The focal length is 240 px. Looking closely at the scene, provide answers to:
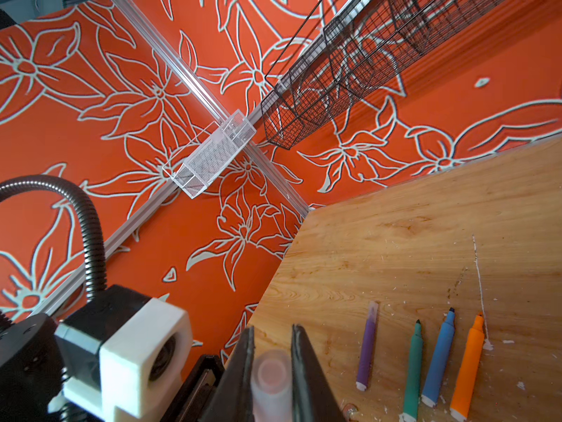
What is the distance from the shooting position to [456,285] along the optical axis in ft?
1.230

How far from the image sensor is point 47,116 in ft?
1.840

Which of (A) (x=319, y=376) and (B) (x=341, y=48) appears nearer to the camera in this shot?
(A) (x=319, y=376)

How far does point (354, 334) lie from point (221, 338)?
0.439 m

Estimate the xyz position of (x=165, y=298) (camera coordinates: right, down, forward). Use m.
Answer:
(-0.316, 0.223, 0.644)

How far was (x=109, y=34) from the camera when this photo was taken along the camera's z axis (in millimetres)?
675

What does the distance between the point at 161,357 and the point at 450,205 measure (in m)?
0.549

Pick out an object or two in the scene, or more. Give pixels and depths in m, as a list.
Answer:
- purple pen [367, 347]: 0.396 m

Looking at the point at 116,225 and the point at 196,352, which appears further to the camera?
the point at 196,352

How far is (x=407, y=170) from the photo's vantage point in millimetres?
644

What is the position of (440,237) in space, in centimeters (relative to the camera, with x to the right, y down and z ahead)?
(29.6, 4.5, 45.1)

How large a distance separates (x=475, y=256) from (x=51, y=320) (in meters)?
0.509

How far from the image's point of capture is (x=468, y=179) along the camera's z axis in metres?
0.495

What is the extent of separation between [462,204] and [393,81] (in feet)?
0.920

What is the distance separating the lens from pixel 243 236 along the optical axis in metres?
0.814

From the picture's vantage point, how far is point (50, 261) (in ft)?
1.713

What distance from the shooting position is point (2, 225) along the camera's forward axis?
19.19 inches

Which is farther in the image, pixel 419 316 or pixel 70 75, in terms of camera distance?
pixel 70 75
